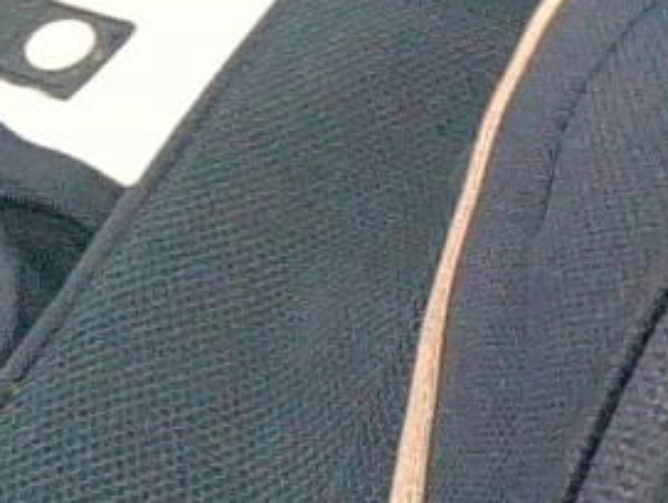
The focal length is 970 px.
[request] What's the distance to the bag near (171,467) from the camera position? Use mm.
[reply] 135 mm.
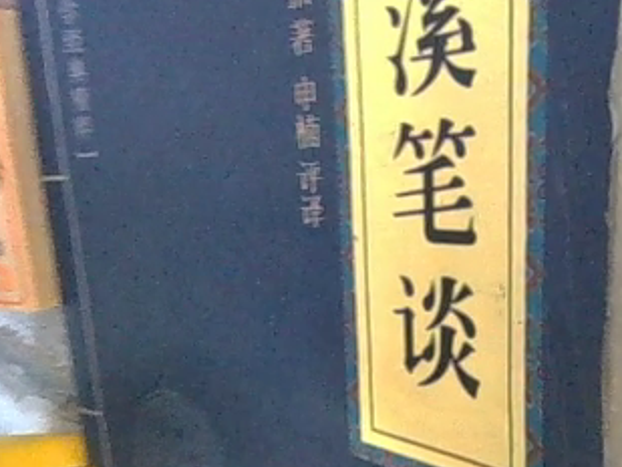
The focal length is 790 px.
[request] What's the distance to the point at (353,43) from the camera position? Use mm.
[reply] 111 mm.
